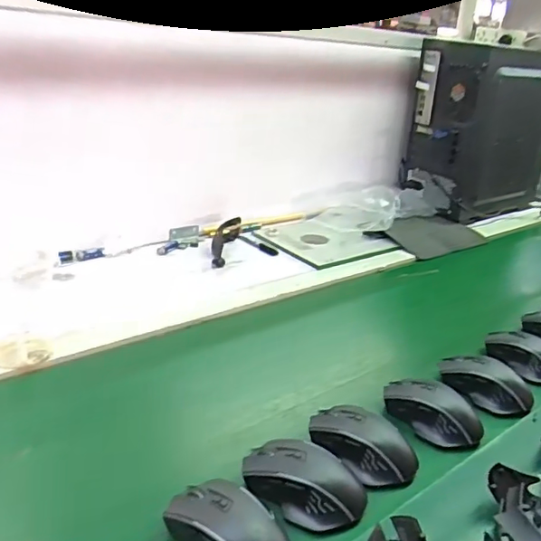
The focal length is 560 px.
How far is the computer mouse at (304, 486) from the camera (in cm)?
51.3
